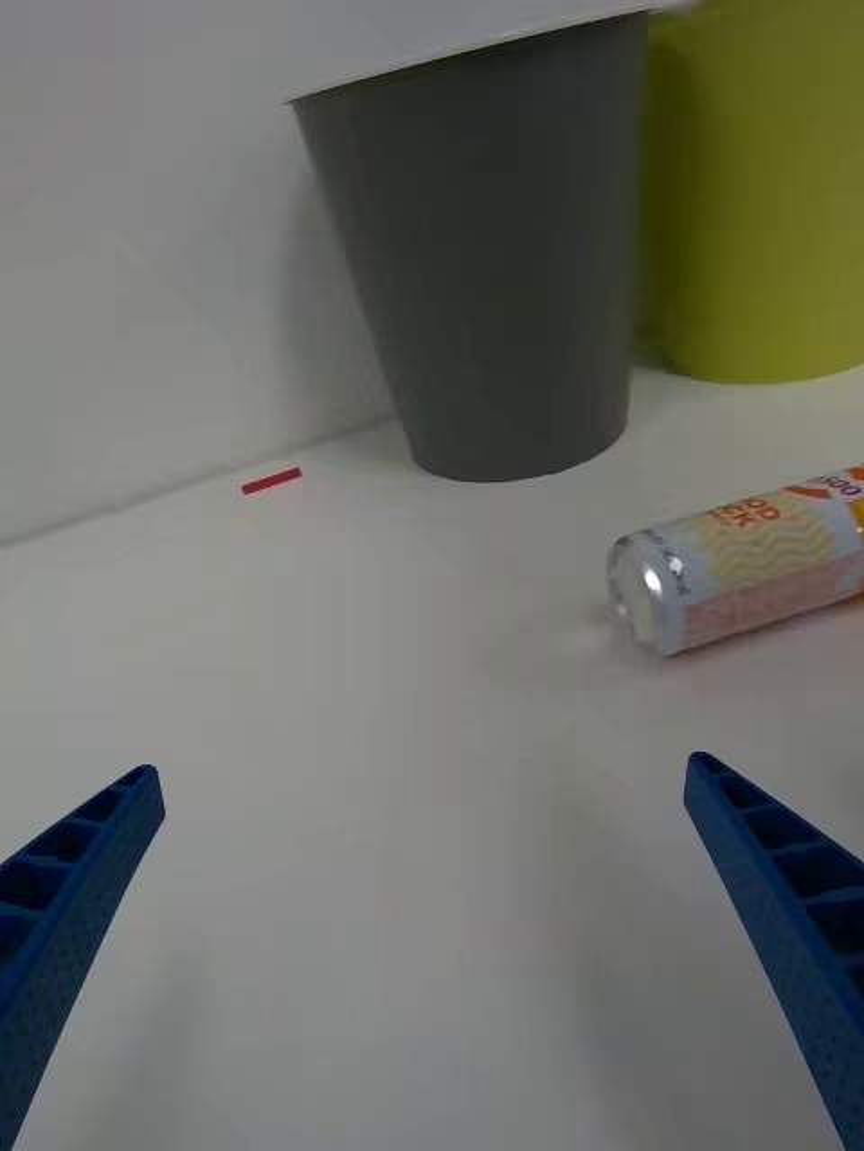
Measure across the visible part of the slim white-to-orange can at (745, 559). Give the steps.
Actual size ≈ 5.0 cm
Edges: (729, 507), (765, 625)
Size in the image = √((765 - 729)² + (625 - 507)²) = 123 px
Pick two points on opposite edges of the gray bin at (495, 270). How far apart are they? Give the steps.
Actual size ≈ 23.1 cm
Edges: (467, 50), (579, 463)
Size in the image = √((579 - 467)² + (463 - 50)²) = 428 px
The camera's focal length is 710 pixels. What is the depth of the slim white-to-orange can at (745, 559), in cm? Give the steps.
Distance = focal length · actual size / size in the image = 710 · 5.0 / 123 = 28.9 cm
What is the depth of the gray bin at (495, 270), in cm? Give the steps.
Distance = focal length · actual size / size in the image = 710 · 23.1 / 428 = 38.3 cm
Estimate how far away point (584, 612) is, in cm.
33.6
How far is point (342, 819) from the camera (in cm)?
26.5
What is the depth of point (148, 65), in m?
0.43
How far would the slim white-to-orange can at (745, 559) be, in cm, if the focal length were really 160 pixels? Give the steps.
Distance = focal length · actual size / size in the image = 160 · 5.0 / 123 = 6.5 cm
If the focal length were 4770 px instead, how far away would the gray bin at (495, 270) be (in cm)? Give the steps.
Distance = focal length · actual size / size in the image = 4770 · 23.1 / 428 = 257.4 cm
